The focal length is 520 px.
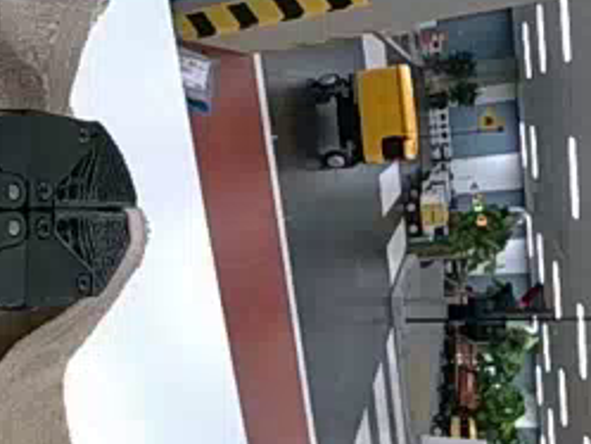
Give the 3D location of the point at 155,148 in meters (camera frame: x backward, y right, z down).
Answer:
(-0.533, -0.144, -0.076)

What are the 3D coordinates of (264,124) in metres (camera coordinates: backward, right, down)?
(-3.023, -0.179, -0.575)

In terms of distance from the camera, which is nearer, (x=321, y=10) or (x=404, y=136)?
(x=321, y=10)

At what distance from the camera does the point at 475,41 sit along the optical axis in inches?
432.19

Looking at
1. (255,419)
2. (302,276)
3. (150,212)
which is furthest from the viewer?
(302,276)

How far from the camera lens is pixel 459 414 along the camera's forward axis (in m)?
9.744

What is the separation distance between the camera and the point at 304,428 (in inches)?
130.86

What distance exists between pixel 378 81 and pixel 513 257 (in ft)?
25.090

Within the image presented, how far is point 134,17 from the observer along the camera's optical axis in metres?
0.513

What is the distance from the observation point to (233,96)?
104.03 inches

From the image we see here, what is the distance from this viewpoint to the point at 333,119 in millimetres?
4638

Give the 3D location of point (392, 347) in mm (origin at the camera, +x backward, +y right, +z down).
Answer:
(-6519, 1235, 1588)

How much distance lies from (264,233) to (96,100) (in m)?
2.454

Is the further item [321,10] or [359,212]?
[359,212]

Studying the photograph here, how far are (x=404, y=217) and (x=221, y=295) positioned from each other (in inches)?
266.90

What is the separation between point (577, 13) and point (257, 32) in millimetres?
6215

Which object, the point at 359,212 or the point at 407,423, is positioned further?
the point at 407,423

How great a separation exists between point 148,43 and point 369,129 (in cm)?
351.1

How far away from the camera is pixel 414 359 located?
7686 millimetres

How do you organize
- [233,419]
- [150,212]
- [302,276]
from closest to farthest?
1. [150,212]
2. [233,419]
3. [302,276]

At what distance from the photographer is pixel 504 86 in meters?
10.772

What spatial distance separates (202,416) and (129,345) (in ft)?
0.509

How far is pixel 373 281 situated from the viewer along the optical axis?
587.8cm
